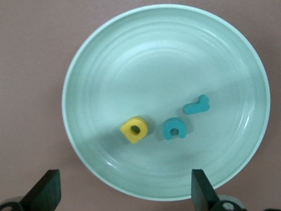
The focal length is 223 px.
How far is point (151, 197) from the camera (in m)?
0.23
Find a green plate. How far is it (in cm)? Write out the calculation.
Location: (99, 53)
Endpoints: (68, 136), (263, 67)
Apparent span = √((263 − 68)² + (136 − 67)²) = 207 px
Actual span ≈ 19.5 cm
Depth = focal length × actual span / apparent span = 223 × 19.5 / 207 = 21.0 cm
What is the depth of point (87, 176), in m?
0.27
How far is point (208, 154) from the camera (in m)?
0.24
